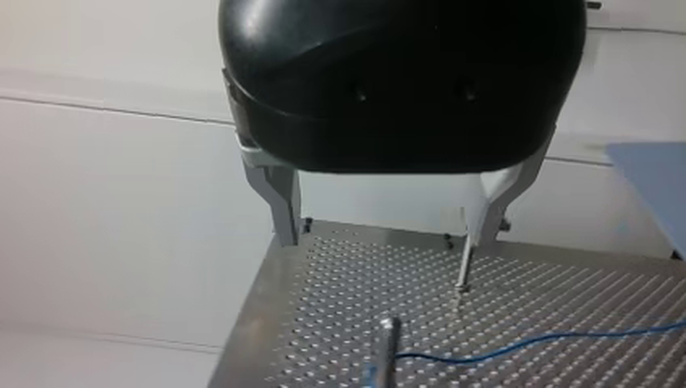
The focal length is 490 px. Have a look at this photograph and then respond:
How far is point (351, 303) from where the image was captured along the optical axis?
0.56 meters

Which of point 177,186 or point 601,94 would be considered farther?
point 601,94

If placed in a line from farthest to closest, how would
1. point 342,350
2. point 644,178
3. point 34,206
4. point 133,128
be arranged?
point 34,206
point 133,128
point 644,178
point 342,350

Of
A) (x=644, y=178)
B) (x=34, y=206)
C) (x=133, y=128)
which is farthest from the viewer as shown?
(x=34, y=206)

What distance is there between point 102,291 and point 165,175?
41.6 cm

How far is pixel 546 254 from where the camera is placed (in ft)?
2.38

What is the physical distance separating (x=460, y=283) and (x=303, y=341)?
226 mm

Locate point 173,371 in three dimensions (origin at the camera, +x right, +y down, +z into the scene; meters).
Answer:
(-0.479, 0.444, 1.355)

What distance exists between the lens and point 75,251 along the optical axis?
1.32m

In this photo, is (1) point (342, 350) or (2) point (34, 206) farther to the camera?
(2) point (34, 206)

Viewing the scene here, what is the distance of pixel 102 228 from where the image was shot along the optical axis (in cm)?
128.9

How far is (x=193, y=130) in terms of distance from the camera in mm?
1168

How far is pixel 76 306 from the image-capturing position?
1390 millimetres

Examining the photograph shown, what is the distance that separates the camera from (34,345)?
138.2 centimetres

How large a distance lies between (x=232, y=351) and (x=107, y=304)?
109.4cm

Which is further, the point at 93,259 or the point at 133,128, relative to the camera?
the point at 93,259

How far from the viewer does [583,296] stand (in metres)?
0.62

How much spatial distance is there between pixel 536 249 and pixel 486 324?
9.63 inches

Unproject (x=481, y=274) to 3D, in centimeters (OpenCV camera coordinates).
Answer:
(17.5, 8.5, 64.9)

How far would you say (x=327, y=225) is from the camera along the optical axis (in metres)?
0.74

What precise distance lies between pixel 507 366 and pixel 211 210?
0.94 meters

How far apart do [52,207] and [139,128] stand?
1.118 feet

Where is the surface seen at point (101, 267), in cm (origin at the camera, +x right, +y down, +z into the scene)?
(-67.0, 15.8, 133.6)
